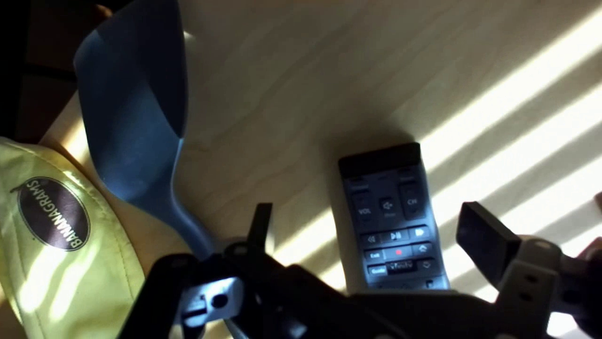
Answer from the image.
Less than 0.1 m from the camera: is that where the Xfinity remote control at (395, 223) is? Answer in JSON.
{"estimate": false}
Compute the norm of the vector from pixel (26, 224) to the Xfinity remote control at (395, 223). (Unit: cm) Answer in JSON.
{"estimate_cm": 21.4}
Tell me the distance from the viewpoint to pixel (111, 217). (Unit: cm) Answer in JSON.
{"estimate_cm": 23.3}
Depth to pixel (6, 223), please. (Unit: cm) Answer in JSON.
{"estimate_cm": 20.3}
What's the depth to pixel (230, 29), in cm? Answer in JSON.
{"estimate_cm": 19.2}
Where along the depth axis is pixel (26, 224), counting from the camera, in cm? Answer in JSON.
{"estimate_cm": 20.6}
